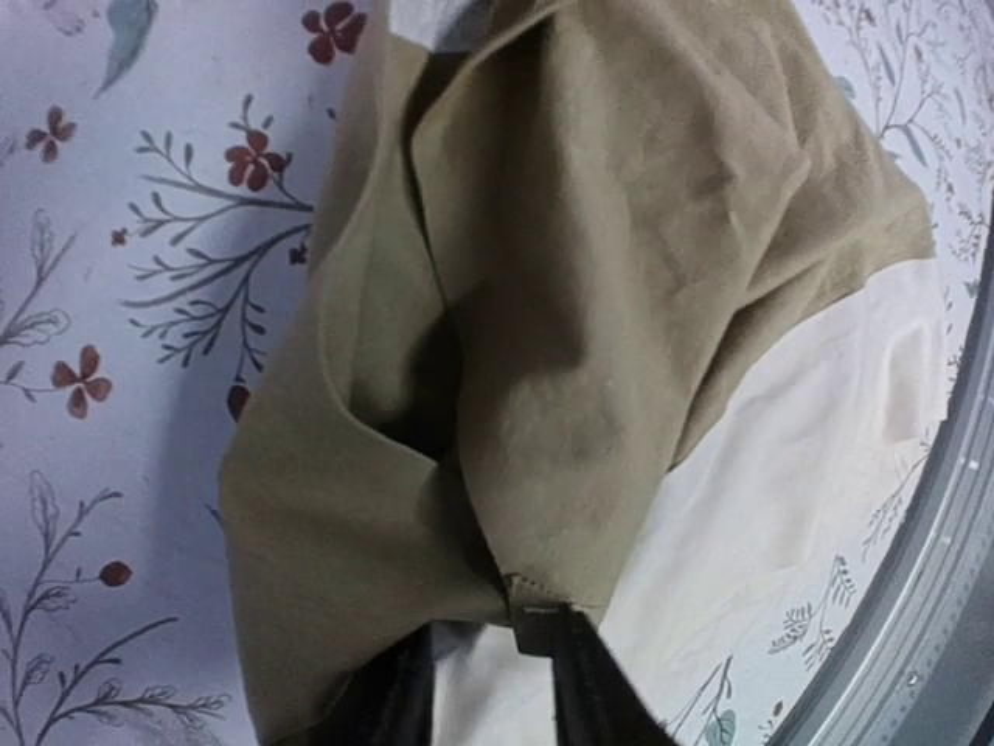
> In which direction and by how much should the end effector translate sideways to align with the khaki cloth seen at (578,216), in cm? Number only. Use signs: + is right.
1.6
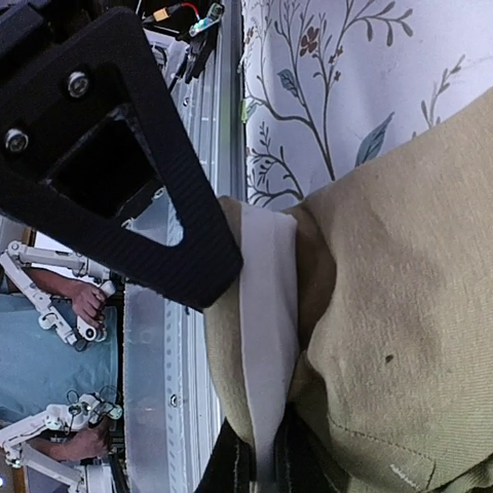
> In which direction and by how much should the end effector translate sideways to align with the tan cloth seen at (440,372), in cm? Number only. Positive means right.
3.4
